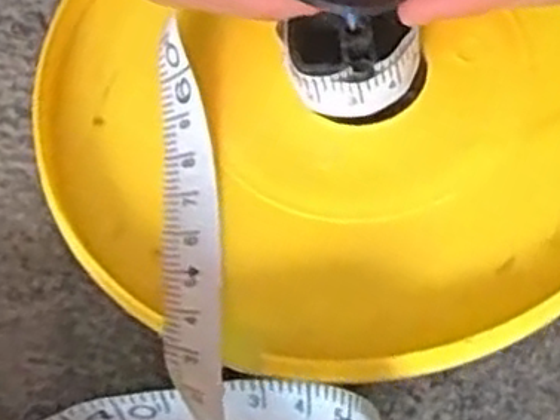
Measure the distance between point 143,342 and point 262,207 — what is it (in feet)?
0.126

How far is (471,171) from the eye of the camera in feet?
0.676

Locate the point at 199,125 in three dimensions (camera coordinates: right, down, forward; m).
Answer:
(-0.018, -0.020, 0.218)

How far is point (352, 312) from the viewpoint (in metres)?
0.191

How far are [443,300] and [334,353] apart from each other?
1.00 inches

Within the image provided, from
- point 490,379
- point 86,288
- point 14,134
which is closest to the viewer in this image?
point 490,379

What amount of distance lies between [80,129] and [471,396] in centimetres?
11.1

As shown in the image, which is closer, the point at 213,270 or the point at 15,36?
the point at 213,270

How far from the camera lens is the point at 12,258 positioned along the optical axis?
0.225m

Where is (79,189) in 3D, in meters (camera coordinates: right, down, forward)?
(-0.045, -0.005, 0.221)

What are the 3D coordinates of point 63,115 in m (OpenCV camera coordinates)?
(-0.050, -0.023, 0.229)

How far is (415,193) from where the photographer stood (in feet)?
0.675

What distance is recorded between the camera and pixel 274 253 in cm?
20.5

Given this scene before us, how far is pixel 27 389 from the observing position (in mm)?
209

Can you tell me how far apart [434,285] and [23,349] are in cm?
9.1

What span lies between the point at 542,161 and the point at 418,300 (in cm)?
4.5

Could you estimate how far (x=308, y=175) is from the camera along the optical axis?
0.212m

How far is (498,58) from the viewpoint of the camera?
217 mm

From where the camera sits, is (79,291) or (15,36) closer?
(79,291)

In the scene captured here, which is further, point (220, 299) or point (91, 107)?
point (91, 107)

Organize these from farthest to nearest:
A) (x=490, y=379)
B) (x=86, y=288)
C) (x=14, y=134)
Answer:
(x=14, y=134) → (x=86, y=288) → (x=490, y=379)

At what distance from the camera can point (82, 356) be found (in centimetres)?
21.0
